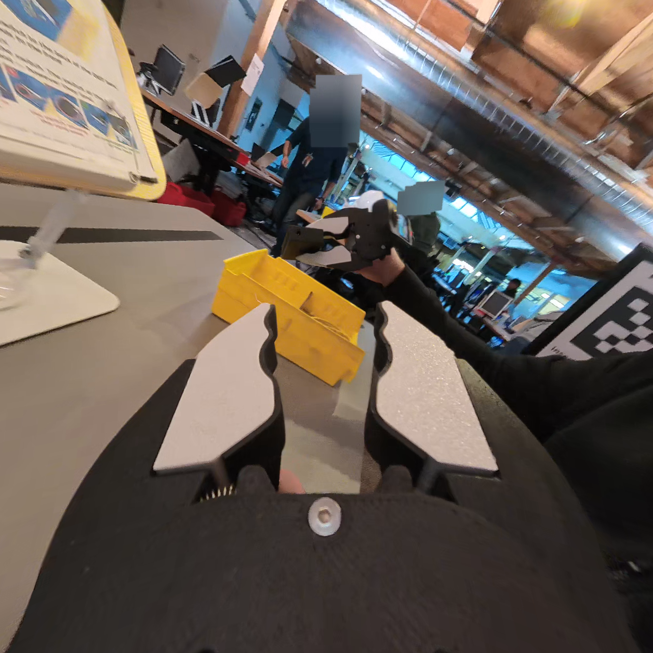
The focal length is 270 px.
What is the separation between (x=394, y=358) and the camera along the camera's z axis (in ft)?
0.30

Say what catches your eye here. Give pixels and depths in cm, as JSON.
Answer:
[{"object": "bin", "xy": [292, 310], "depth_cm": 44.8}, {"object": "grey table", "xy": [141, 317], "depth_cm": 39.6}, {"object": "white stand", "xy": [53, 293], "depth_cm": 34.2}, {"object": "instruction sheet", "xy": [67, 81], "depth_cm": 27.5}, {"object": "checkered marker board", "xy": [614, 317], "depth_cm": 55.4}, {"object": "switch", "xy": [300, 242], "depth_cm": 40.6}]

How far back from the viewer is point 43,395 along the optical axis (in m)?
0.25

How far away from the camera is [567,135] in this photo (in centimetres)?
308.2

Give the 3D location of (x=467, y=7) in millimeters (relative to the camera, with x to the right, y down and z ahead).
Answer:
(1487, -3352, 2883)

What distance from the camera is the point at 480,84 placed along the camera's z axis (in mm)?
3063

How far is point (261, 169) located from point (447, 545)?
4.34 m

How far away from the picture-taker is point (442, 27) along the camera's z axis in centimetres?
315.4

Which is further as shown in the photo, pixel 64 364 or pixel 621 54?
pixel 621 54

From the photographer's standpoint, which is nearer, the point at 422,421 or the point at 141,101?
the point at 422,421

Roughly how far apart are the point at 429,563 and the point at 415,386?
4.3 cm

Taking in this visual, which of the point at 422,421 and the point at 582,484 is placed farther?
the point at 582,484

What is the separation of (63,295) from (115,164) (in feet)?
0.58

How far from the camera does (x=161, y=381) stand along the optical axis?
0.33 metres

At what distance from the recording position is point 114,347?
1.094 feet

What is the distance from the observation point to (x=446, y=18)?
120.56 inches

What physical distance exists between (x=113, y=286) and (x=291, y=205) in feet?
9.22

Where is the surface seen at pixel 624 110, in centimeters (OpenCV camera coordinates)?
(322.6, -233.9, 296.5)
